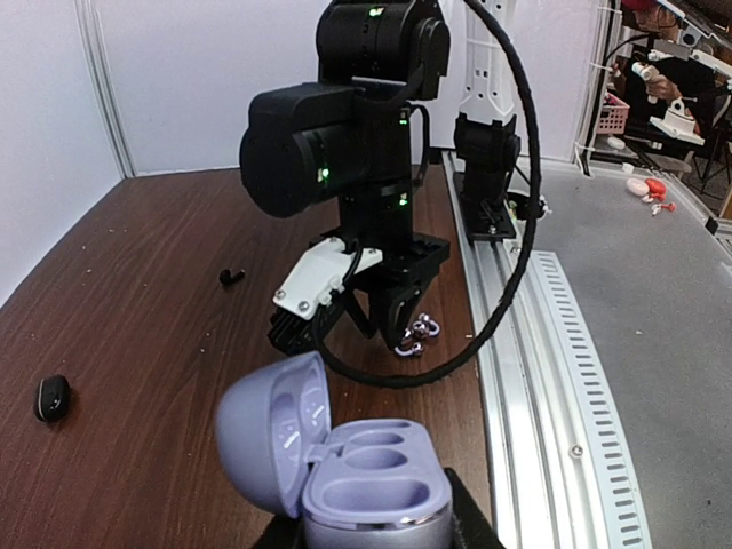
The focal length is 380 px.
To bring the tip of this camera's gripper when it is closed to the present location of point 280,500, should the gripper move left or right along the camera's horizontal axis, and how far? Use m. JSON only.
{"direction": "left", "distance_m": 0.017}

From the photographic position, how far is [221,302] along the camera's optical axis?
0.419 metres

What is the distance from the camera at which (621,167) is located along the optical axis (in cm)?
70.7

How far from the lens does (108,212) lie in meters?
0.612

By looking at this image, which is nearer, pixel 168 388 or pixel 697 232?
pixel 168 388

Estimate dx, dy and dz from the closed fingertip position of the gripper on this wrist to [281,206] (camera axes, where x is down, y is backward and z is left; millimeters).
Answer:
(-97, -114, 53)

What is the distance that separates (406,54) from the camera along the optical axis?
20.0cm

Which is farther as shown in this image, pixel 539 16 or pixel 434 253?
pixel 539 16

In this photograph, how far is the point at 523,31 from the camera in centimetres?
55.2

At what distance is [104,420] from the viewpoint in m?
0.296

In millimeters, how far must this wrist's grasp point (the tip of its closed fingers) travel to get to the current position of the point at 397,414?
226

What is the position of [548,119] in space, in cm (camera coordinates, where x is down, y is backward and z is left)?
(-32.7, -65.7, -33.9)

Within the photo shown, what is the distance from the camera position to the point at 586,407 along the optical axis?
0.301 meters

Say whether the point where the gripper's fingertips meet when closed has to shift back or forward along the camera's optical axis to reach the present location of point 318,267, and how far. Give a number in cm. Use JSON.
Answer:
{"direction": "forward", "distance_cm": 16.6}

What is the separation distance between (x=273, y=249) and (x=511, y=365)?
32.5cm

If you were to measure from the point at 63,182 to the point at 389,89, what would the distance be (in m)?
0.729

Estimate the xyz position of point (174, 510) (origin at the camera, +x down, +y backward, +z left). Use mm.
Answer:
(177, -240, 159)

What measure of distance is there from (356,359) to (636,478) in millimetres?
278

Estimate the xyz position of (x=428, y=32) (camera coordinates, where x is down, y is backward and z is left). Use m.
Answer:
(-0.150, -0.193, -0.031)

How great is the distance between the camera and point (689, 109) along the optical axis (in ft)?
2.809

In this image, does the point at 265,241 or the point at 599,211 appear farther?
the point at 599,211

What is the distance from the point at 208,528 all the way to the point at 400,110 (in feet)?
1.083

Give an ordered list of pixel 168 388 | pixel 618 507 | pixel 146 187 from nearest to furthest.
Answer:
pixel 618 507 → pixel 168 388 → pixel 146 187

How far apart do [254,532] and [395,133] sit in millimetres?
299

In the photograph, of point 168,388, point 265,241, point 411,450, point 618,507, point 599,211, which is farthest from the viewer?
point 599,211

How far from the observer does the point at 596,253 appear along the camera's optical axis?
47.2 centimetres

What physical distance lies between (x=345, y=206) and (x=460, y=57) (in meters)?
0.510
